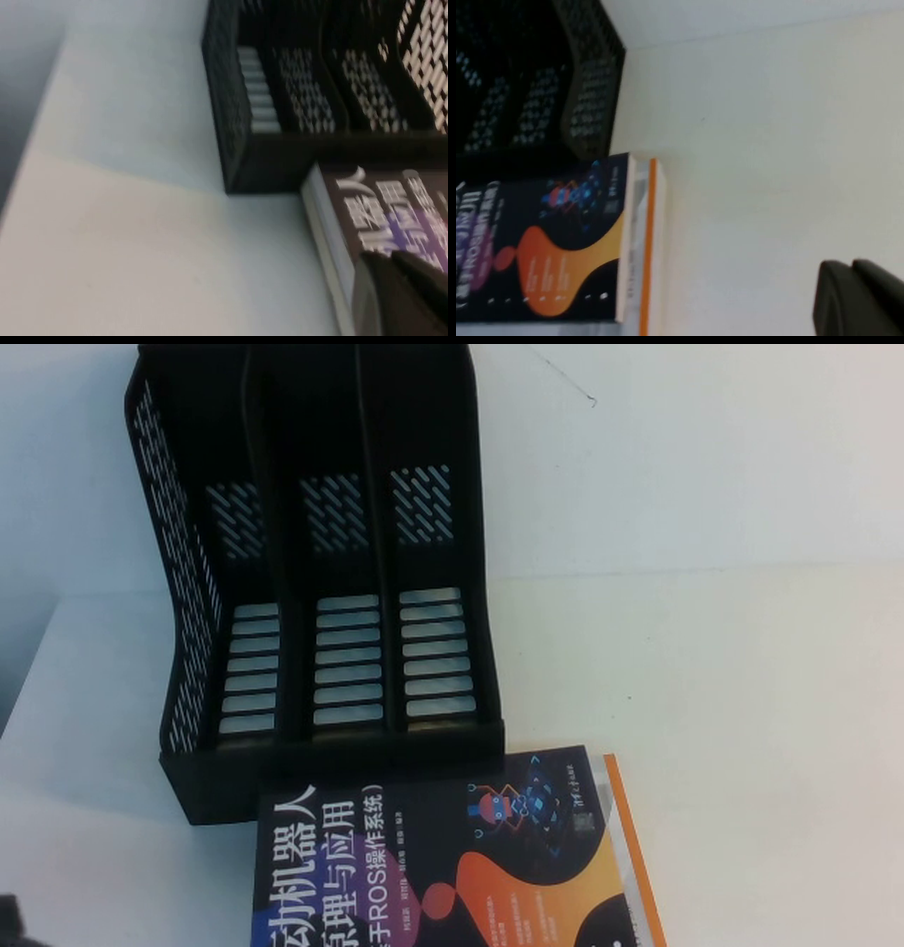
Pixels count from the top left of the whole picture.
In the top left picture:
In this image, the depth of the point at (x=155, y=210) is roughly 37.2cm.
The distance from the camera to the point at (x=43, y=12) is 54.2cm.
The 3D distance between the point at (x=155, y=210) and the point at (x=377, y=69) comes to 33.7cm.
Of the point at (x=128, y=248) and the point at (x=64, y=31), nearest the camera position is the point at (x=128, y=248).
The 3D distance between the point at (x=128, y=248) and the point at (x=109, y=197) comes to 5.3cm.
